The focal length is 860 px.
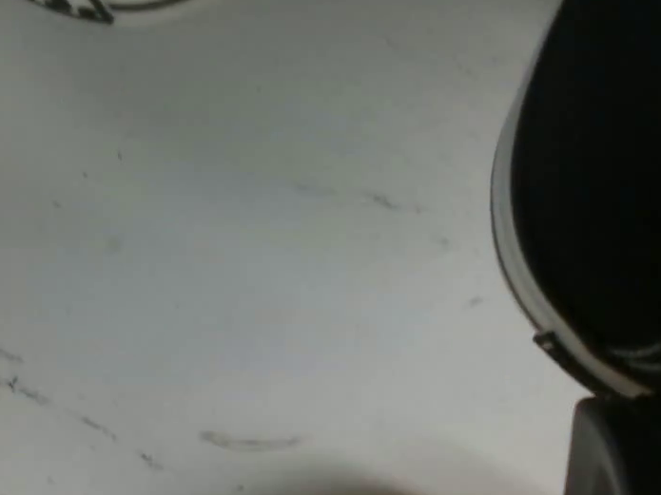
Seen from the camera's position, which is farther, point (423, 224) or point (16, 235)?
point (16, 235)

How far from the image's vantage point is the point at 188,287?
0.813 feet

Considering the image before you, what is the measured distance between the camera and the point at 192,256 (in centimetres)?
24.9

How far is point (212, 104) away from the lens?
0.235 meters

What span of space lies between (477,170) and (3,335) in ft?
0.481

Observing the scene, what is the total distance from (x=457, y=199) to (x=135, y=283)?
9.7cm

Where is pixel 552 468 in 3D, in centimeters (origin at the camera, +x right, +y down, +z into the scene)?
(5.6, 5.7, 22.3)

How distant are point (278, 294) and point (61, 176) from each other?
0.263ft

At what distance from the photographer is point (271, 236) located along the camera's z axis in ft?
0.780

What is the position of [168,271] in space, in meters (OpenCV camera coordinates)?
(-0.047, 0.007, 0.250)

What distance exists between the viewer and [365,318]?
23.7 centimetres

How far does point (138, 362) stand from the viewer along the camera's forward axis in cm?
24.6

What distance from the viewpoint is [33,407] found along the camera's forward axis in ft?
0.811

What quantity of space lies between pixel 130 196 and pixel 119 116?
24 millimetres

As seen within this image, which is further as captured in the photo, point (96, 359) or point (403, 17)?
point (96, 359)

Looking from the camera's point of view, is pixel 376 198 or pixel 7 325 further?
pixel 7 325

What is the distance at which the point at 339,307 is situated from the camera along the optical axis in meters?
0.238

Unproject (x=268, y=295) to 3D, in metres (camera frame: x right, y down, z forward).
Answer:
(-0.017, 0.013, 0.243)

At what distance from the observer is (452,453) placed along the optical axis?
0.748ft

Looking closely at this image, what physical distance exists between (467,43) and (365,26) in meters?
0.026

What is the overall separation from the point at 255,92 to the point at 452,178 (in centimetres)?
5.6
